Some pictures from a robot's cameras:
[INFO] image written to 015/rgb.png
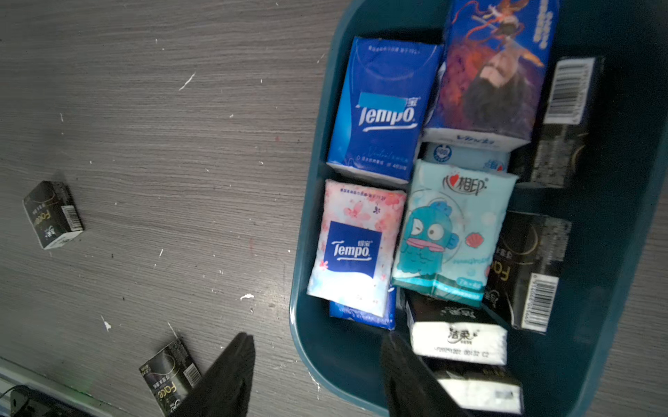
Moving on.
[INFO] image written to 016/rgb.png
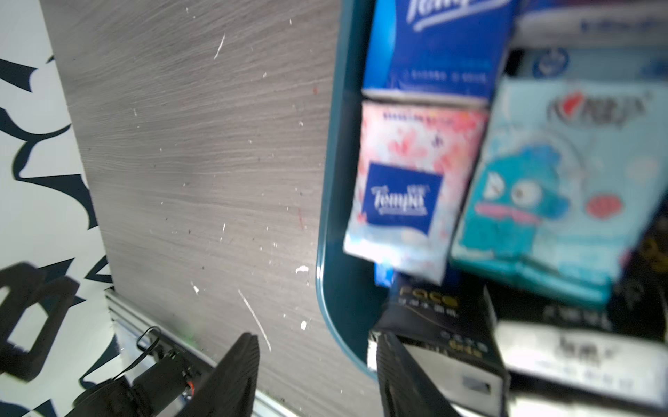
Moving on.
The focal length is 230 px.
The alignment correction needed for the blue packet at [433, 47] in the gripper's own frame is 0.042 m to the right and 0.100 m up.
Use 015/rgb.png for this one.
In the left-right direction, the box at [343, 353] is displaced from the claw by 0.014 m to the right.
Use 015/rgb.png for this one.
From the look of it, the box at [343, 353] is 0.176 m from the camera.
